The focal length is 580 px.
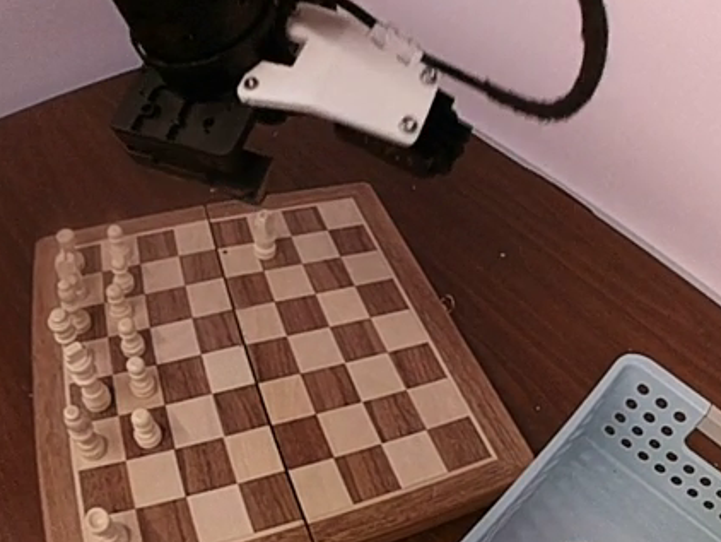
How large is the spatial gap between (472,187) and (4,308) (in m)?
0.44

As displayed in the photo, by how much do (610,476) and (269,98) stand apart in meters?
0.32

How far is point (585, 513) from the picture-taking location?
1.072 ft

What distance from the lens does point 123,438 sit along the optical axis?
0.31 metres

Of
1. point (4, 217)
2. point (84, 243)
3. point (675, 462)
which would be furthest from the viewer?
point (4, 217)

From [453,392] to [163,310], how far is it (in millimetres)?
201

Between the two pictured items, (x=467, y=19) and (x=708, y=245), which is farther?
(x=467, y=19)

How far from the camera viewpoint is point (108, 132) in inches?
22.27

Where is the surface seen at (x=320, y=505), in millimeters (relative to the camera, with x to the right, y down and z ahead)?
(-23, 127, 299)

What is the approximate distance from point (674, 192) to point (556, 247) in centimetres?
13.8

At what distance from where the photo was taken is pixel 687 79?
17.74 inches

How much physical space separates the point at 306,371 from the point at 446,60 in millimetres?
450

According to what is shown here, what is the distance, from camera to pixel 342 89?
8.46 inches

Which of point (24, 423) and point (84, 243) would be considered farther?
point (84, 243)

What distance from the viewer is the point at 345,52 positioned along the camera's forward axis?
0.22m

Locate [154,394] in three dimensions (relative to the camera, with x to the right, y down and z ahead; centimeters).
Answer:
(-12.7, 7.5, 33.6)

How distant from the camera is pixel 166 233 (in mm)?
433

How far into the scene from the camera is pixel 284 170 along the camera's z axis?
548mm

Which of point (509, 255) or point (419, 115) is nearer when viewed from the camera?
point (419, 115)

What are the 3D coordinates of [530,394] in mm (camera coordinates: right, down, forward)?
(120, 88, 394)

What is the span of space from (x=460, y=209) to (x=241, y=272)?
224 millimetres

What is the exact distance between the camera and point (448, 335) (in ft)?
1.29

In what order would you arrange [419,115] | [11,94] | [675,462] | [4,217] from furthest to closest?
[11,94] → [4,217] → [675,462] → [419,115]
